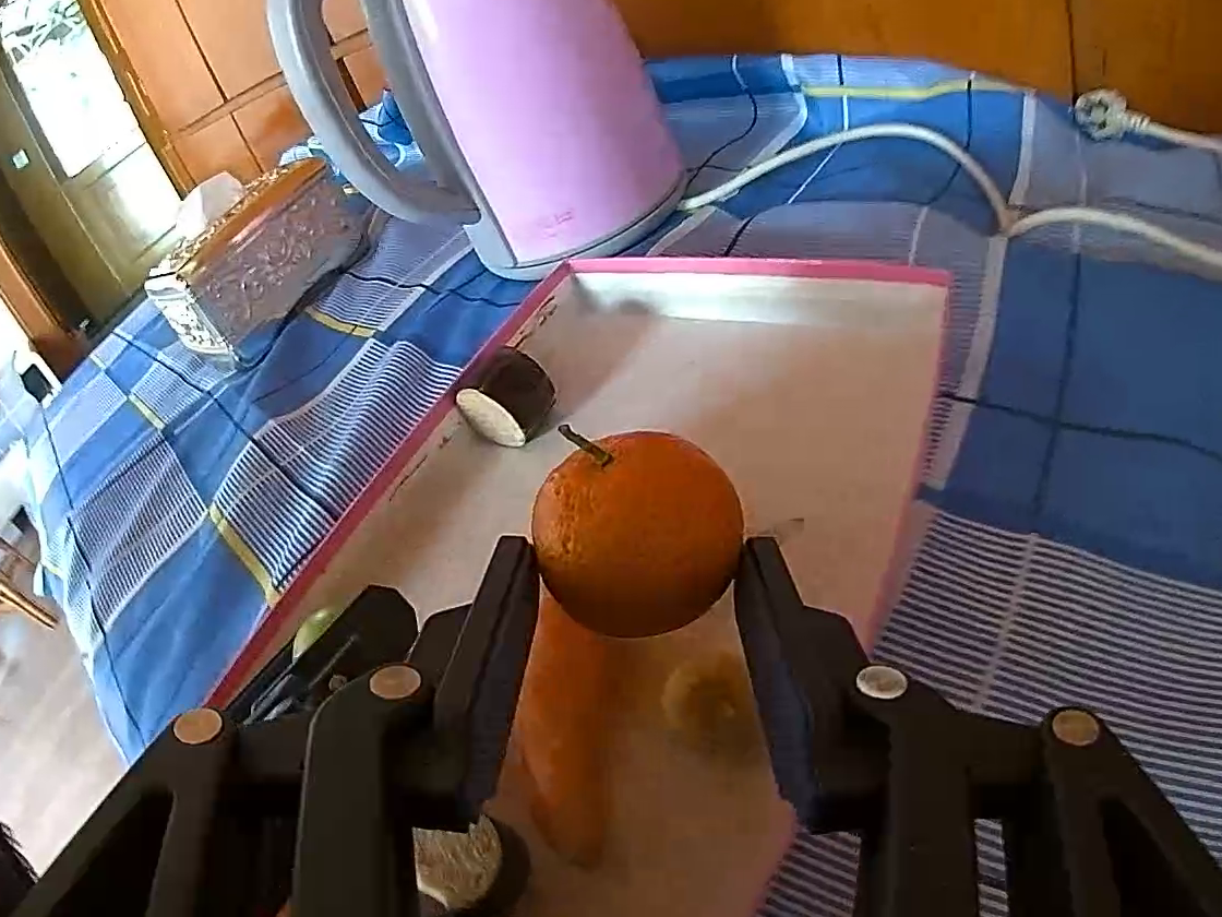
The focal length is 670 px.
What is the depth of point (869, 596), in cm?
18.3
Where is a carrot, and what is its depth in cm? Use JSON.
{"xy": [565, 718], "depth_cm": 16.2}
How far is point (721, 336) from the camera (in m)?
0.293
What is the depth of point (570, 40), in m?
0.319
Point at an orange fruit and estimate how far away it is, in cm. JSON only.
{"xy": [637, 536], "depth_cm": 10.6}
